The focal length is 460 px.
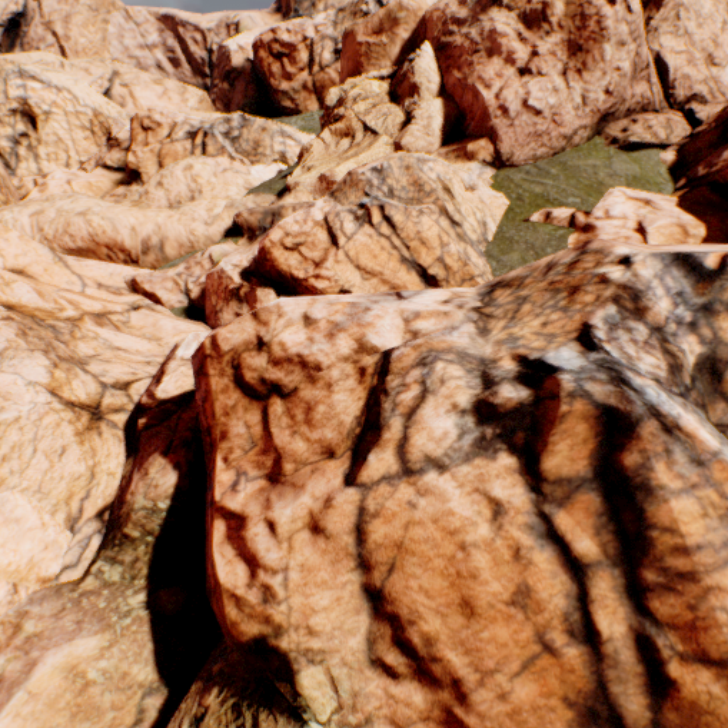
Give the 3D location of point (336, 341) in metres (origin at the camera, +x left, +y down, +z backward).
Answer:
(0.40, -0.33, -6.68)

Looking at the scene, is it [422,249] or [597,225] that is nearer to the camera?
[422,249]

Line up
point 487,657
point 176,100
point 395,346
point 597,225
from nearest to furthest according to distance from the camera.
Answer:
1. point 487,657
2. point 395,346
3. point 597,225
4. point 176,100

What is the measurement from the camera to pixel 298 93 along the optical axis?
224 ft

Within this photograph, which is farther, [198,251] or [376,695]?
[198,251]

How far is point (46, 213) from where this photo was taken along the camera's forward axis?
49.3 ft

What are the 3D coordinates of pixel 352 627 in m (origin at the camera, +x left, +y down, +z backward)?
(0.13, 2.91, -5.03)

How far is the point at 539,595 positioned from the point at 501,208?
1206 centimetres

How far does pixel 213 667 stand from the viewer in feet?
19.7

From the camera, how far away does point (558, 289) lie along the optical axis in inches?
241

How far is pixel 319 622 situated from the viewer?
16.8 feet

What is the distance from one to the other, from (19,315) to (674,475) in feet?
40.8

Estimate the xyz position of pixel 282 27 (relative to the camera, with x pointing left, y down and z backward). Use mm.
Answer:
(11822, -48726, -66681)

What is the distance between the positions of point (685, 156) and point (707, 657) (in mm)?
15298

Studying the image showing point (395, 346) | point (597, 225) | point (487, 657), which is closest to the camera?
point (487, 657)

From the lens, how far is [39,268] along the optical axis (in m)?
13.0

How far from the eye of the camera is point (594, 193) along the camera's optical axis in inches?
536

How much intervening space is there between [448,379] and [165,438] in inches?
233

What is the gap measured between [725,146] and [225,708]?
57.4 ft

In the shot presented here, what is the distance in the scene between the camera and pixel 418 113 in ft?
53.8

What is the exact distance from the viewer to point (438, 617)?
4.83 m

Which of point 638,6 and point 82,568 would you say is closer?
point 82,568

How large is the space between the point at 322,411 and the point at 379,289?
6.06 meters
